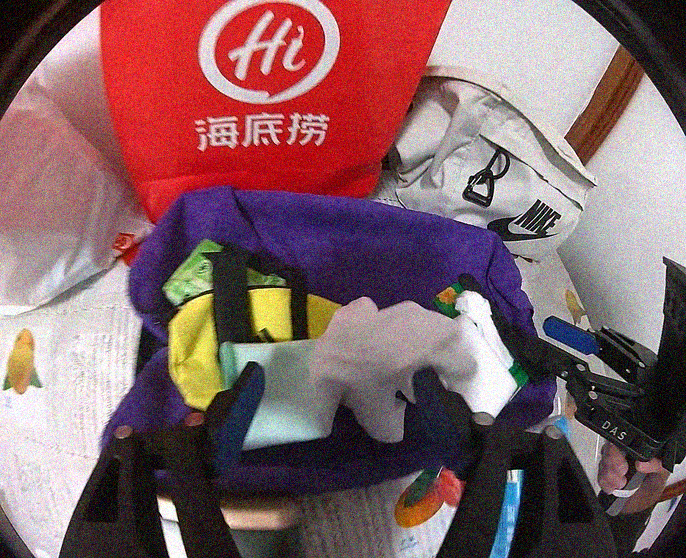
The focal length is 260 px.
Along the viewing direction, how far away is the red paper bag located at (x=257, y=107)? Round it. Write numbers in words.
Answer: Fourteen centimetres.
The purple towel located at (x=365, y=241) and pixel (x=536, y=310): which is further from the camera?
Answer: Pixel (x=536, y=310).
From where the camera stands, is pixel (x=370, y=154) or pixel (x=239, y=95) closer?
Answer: Pixel (x=239, y=95).
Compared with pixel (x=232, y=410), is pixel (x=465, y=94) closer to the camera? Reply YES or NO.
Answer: NO.
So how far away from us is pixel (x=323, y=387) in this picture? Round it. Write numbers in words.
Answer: Thirteen centimetres.
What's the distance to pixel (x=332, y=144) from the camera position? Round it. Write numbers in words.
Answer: Eighteen centimetres.
